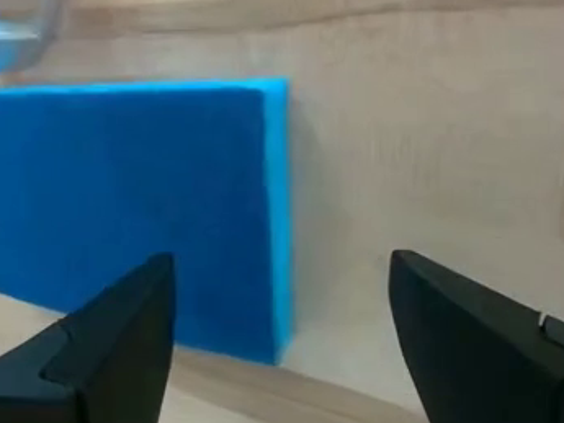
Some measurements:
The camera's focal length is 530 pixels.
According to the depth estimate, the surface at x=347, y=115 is 110 millimetres from the camera.
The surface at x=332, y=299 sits 123 millimetres from the camera.
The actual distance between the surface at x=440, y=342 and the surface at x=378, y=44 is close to 56 millimetres.
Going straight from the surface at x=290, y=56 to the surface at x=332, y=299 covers 55 millimetres.
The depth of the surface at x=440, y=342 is 89 millimetres.
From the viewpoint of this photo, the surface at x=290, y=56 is 112 millimetres away.
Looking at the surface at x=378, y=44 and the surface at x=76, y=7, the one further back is the surface at x=76, y=7.
